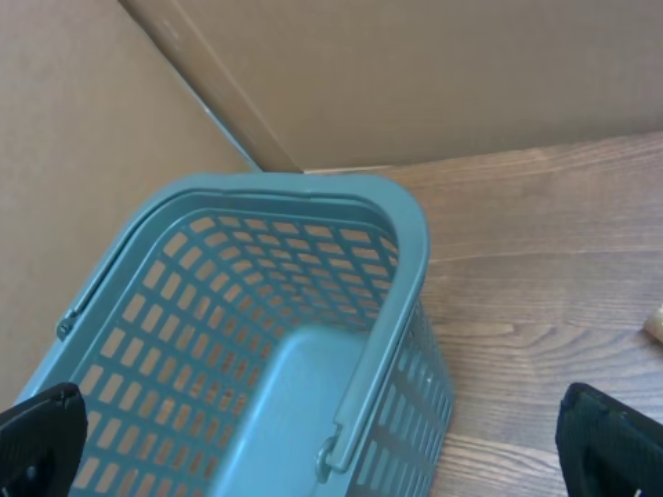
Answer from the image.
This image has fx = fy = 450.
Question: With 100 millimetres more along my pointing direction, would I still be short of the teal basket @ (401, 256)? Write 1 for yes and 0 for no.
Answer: 1

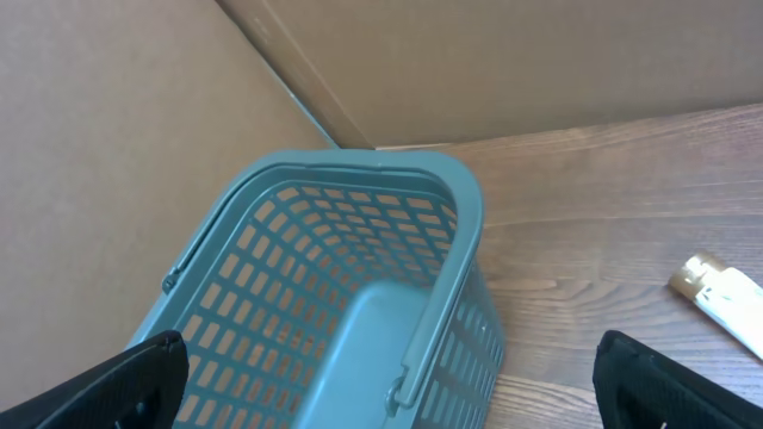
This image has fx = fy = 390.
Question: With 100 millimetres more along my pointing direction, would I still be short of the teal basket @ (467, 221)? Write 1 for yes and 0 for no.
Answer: 1

